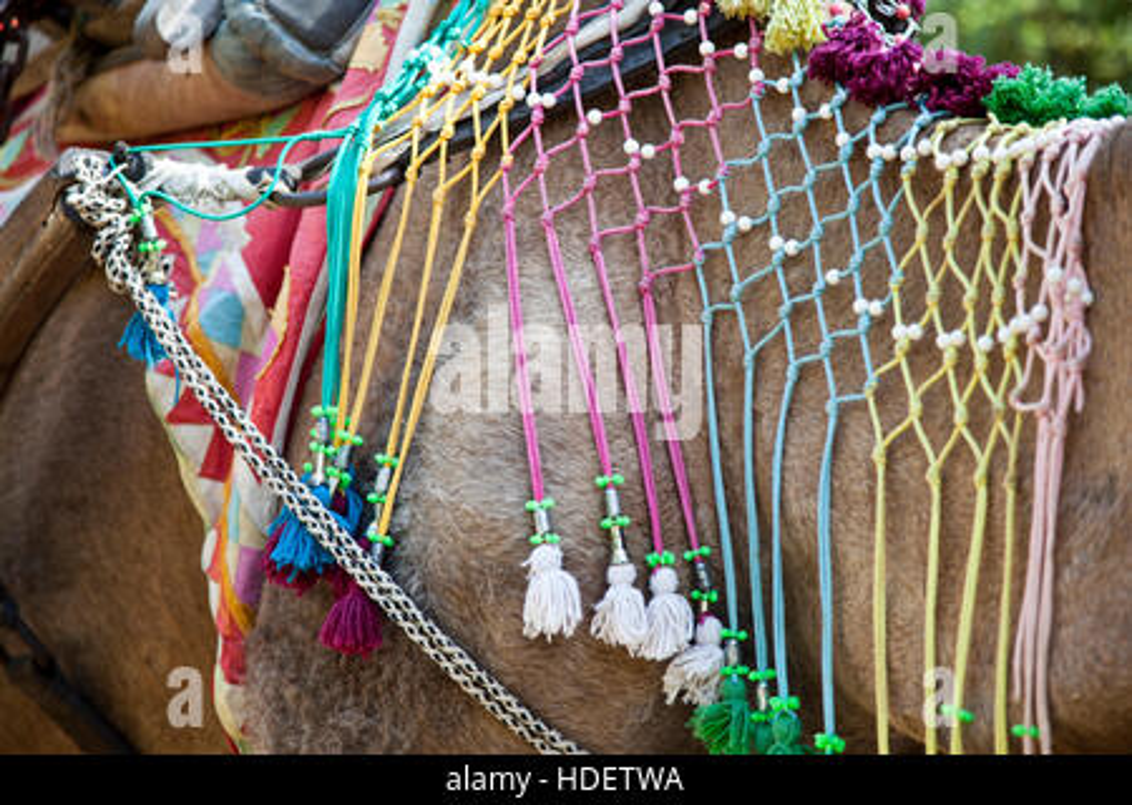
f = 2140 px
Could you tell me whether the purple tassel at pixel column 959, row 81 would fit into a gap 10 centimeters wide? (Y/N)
Y
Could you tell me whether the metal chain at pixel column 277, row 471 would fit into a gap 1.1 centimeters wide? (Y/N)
N
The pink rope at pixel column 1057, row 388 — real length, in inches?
16.6 inches
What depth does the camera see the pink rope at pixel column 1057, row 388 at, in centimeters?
144.7 centimeters
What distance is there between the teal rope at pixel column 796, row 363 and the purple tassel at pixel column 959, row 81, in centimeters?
24.8 centimeters
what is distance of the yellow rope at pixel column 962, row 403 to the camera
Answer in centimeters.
149.5 centimeters
